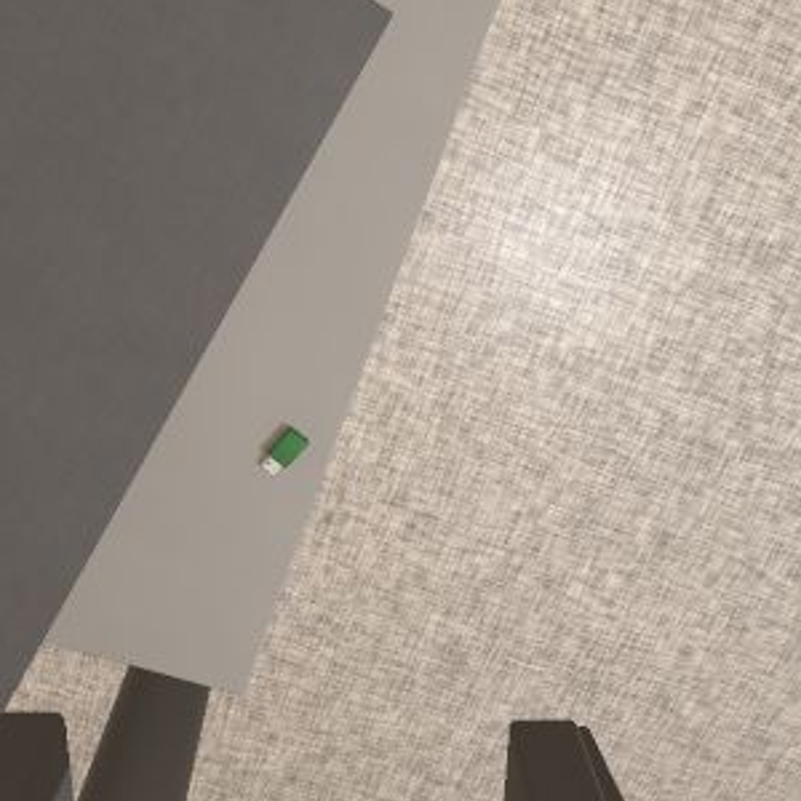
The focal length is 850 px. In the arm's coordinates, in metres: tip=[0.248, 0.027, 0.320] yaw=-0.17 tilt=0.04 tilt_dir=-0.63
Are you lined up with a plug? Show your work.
Plug: at (284, 449)
Going straight down, the gripper lands at: (318, 331)
Error right in the picture ≈ -0.016 m
Error up in the picture ≈ -0.058 m
Picture right, in the arm's axes = (cos(yaw), sin(yaw)) = (cos(-0.17), sin(-0.17)) = (0.986, -0.169)
Picture up, in the arm's axes = (-sin(yaw), cos(yaw)) = (0.169, 0.986)
Move = error right · picture right + error up · picture up = -0.016 · (0.986, -0.169) + (-0.058) · (0.169, 0.986) = (-0.026, -0.054) m
Target = tip + move = (0.248, 0.027) + (-0.026, -0.054) = (0.222, -0.027) m
Length of the move = √((-0.026)² + (-0.054)²) = 0.060 m
Lined up (within 0.02 m)? 0.060 ≥ 0.02, so no
